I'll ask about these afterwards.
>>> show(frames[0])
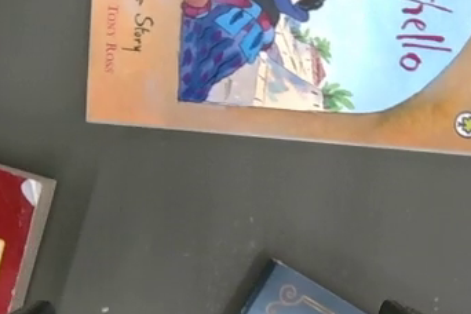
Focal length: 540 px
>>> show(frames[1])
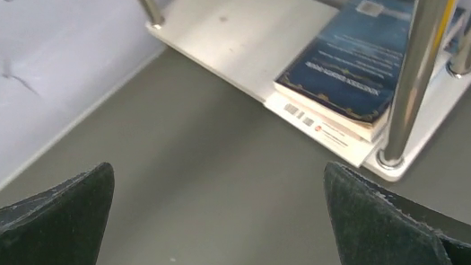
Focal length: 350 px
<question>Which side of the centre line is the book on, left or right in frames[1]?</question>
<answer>right</answer>
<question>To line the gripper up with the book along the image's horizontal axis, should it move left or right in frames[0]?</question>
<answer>right</answer>
